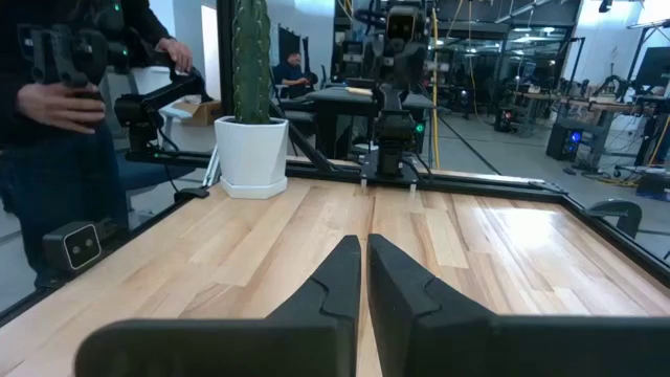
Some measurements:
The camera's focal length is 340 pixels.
How far away does the surface at <198, 326> sit from the point where this was shot?
Answer: 3.4 cm or so.
Would you say the surface at <566, 30> is behind the surface at <589, 219>, depth-wise, from the camera's view? True or false?
Answer: true
Please tell me the depth of the surface at <615, 329> as seen from the camera.
Answer: 3.4 cm, roughly.
What's the distance from my viewpoint to the surface at <194, 244>?
Answer: Around 47.4 cm.
Are the camera and the surface at <535, 284> separated by more than 20 cm? True or false?
Answer: true
From the camera, how far is the surface at <264, 271>?
Answer: Somewhere near 42.1 cm.
